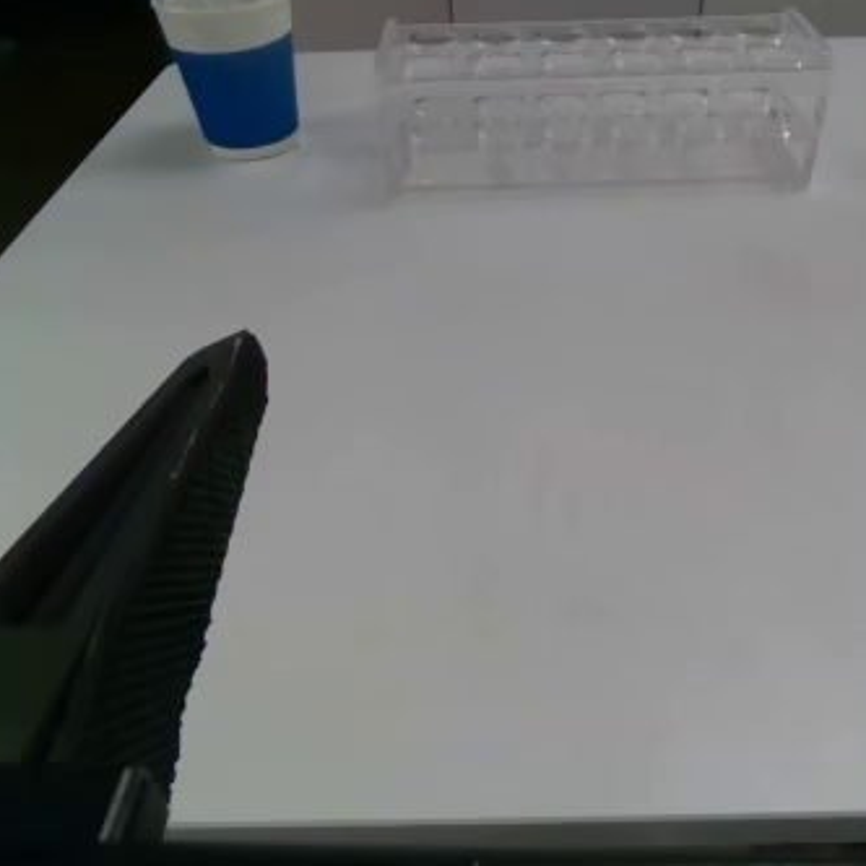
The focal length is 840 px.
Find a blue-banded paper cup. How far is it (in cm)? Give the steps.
Location: (235, 37)
Edges: (181, 69), (293, 62)
Size in pixels = √((293 − 181)² + (69 − 62)²) = 112 px
Physical size ≈ 6.3 cm
Depth = focal length × physical size / size in pixels = 840 × 6.3 / 112 = 47.2 cm
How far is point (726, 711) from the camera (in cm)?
23.5
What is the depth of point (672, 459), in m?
0.311
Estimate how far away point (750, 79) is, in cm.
44.2
